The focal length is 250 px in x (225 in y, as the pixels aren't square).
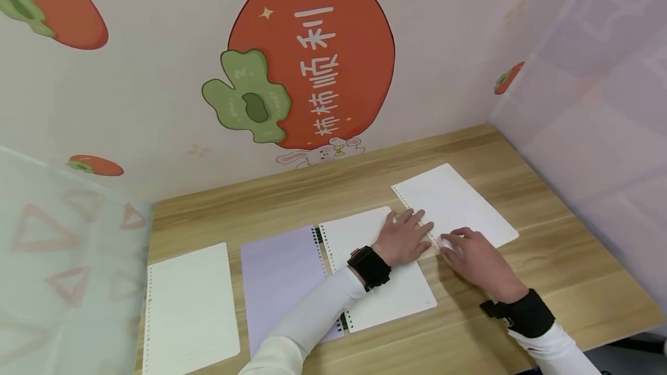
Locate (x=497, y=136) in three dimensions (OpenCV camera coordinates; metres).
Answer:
(0.445, -0.159, 0.693)

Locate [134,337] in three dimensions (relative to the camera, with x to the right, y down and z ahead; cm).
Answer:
(-41.7, 34.0, 49.8)

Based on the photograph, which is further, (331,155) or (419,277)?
(331,155)

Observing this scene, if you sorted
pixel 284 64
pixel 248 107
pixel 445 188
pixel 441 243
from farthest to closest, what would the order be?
pixel 445 188
pixel 441 243
pixel 248 107
pixel 284 64

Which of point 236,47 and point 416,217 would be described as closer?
point 236,47

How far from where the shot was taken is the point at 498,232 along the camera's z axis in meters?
0.552

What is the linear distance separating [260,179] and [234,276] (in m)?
0.275

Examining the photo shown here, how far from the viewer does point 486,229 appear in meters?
0.562

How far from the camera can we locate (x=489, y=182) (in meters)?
0.645

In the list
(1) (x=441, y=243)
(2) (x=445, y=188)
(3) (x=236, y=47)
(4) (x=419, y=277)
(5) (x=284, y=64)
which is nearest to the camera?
(3) (x=236, y=47)

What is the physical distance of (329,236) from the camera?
58.0cm

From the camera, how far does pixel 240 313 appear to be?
1.672 ft

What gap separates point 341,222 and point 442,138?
40.0 cm

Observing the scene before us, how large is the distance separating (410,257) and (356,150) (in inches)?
14.01

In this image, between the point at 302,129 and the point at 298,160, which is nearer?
the point at 302,129

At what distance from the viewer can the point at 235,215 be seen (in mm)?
621

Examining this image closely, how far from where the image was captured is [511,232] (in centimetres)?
54.9

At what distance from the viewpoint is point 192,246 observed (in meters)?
0.591

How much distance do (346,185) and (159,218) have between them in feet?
1.622

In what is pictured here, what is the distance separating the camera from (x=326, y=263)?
0.550 meters

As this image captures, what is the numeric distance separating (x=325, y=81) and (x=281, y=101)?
0.299 feet

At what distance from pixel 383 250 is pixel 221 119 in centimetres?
40.3

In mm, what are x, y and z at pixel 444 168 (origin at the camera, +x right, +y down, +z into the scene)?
(281, -56, 660)
